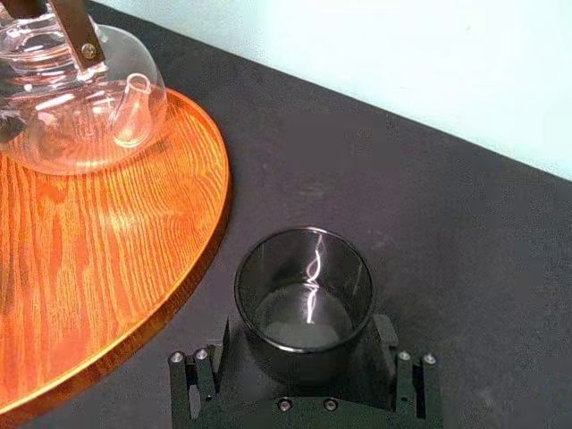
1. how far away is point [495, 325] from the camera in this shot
20.6 cm
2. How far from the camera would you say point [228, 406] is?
18.2 cm
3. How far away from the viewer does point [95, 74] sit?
24.6 cm
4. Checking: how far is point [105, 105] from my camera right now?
25.4 cm
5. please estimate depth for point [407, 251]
24.1 cm
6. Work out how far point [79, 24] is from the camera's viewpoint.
22.0 cm
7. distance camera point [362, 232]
25.2 cm
